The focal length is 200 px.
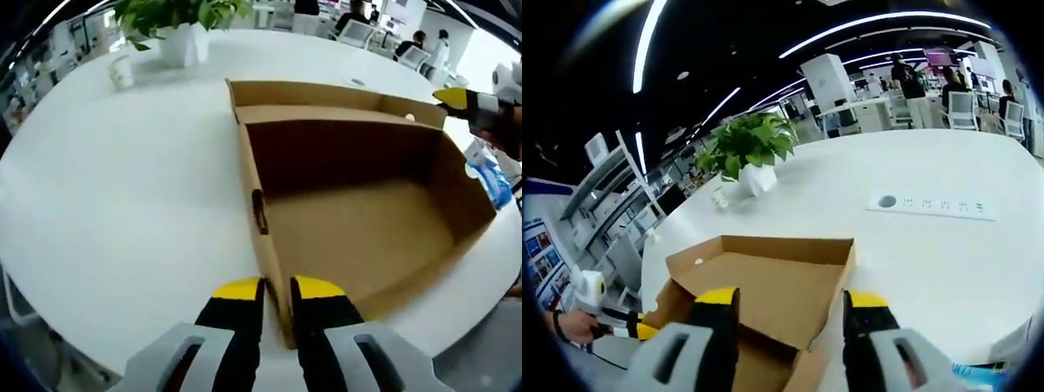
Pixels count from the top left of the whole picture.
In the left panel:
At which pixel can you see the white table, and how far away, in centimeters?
(114,201), 20.3 centimeters

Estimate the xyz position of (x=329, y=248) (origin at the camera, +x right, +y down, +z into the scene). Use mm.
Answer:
(66, 52, 182)

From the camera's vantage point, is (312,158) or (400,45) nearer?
(312,158)

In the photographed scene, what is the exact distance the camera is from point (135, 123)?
0.941 ft

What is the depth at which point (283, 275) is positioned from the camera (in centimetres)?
16.5

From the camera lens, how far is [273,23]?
2095mm

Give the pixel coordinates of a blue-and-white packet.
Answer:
[490, 177]

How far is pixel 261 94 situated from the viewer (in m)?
0.272

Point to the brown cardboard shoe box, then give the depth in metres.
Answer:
(367, 219), 0.203 metres

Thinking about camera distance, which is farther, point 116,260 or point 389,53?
point 389,53

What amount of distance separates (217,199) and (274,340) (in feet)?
0.505

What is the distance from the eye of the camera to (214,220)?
0.659 ft

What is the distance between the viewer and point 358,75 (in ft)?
1.517

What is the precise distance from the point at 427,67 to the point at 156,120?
399.9 centimetres

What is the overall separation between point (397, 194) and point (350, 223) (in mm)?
97

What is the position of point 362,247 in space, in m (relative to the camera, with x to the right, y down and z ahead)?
(0.105, 0.056, 0.184)

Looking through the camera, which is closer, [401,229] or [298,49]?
[401,229]

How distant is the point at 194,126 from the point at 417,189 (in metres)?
0.357

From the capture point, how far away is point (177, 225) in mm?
195

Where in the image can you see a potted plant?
(184, 14)

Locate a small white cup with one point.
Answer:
(121,70)

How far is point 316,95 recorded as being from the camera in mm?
287
